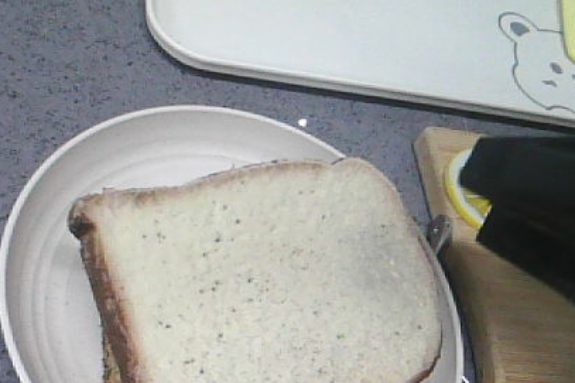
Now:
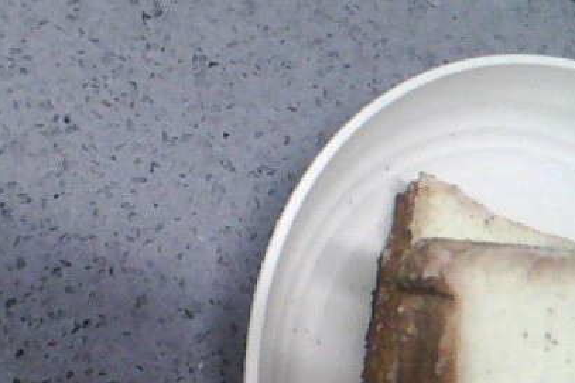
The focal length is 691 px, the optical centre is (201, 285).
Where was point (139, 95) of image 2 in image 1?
out of view
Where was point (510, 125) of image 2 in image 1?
[168, 152]
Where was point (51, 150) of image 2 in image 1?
out of view
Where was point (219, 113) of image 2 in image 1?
out of view
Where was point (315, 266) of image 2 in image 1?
[53, 259]
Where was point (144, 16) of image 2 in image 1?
out of view
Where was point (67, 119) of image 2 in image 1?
out of view
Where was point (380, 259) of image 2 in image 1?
hidden
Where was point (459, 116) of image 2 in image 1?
[129, 153]
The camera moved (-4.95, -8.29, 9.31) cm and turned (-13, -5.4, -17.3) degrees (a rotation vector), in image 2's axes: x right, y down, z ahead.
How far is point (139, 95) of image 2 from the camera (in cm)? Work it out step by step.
Same point in image 1: out of view, so can't triangulate
Depth ≈ 18.9 cm
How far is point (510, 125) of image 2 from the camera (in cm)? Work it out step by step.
Same point in image 1: (168, 152)
Lens distortion: small
With the camera's turn undone = (168, 152) rotated by (13, 5.4, 17.3) degrees = (302, -13)
Shift in x = 302 − 510 = -208 px
Pixels from centre = 302 − 201 = 101 px
Depth = (focal length × move right − pixels from centre × move ahead) ÷ shift = (691 × (-4.95) − 101 × 9.31) ÷ (-208) = (-3420.45 − 940.31) ÷ (-208) = -4360.76 ÷ (-208) = 21.0 cm
